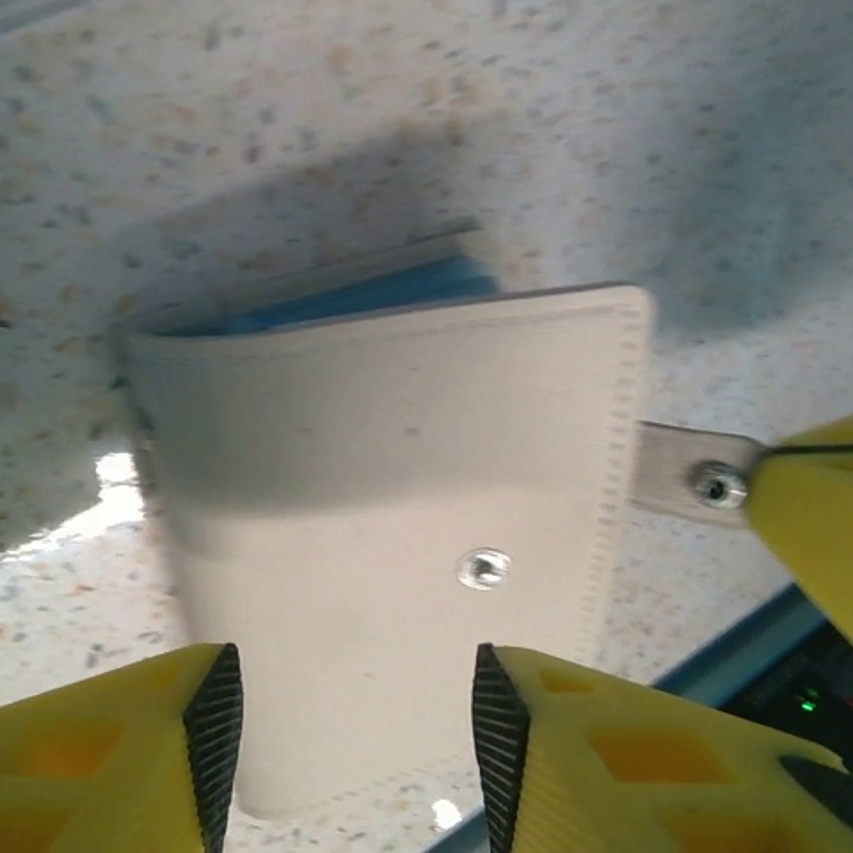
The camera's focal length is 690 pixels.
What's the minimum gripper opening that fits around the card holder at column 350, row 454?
roughly 3 in

